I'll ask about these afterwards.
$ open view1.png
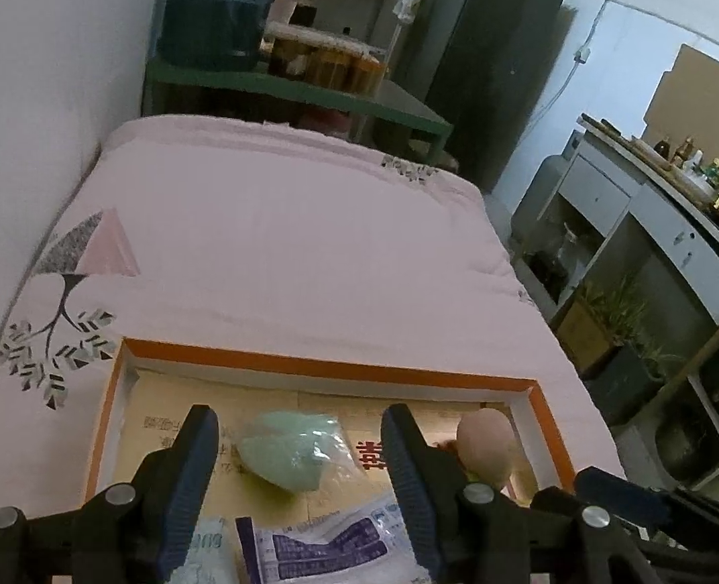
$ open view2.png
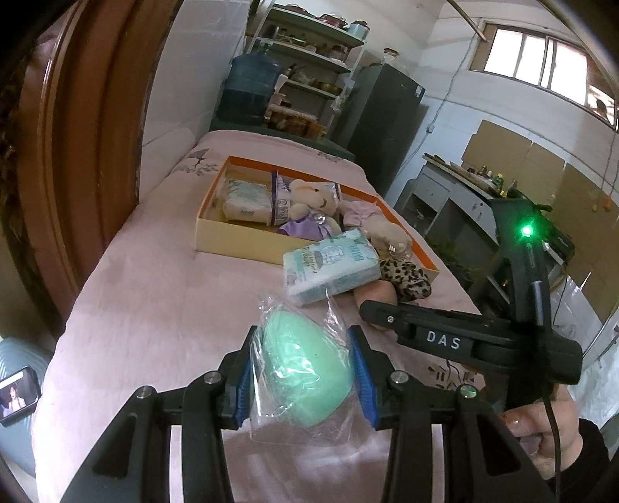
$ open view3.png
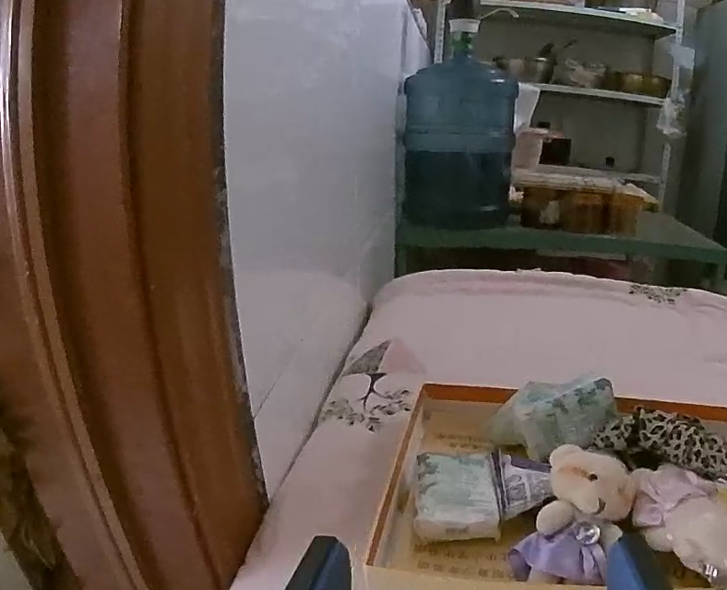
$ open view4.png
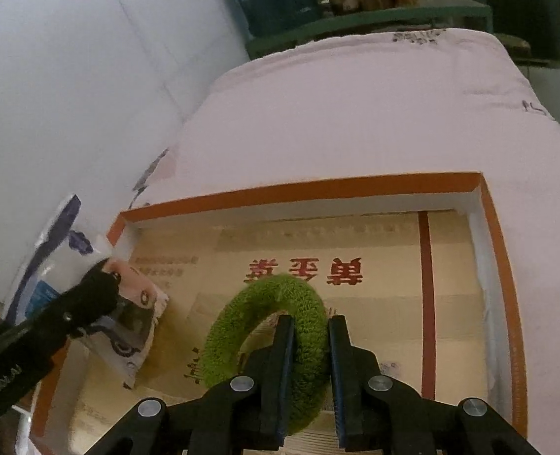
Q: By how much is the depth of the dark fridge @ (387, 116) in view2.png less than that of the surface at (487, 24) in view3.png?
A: 376 mm.
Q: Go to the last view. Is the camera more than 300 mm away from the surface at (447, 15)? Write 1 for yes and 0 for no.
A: 1
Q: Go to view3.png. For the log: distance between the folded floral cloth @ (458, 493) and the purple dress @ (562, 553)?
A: 88 mm.
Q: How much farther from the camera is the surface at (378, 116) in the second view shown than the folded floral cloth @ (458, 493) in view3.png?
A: 1531 mm.
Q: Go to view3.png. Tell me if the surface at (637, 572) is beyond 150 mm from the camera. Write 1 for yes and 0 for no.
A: 0
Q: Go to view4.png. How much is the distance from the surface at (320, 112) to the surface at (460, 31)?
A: 324 mm.
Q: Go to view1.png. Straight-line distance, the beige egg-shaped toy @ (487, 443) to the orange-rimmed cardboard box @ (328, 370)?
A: 110 mm.
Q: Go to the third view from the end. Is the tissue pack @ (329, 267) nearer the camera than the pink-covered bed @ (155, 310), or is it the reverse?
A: The pink-covered bed.
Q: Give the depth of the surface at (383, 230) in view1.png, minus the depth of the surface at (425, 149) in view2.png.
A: -1552 mm.
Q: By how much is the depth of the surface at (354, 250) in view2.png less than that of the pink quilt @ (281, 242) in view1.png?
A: 189 mm.
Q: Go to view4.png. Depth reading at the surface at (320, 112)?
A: 325 mm.
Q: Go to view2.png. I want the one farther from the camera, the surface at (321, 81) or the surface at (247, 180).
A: The surface at (321, 81).
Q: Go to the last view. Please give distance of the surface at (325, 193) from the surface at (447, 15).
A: 907 mm.
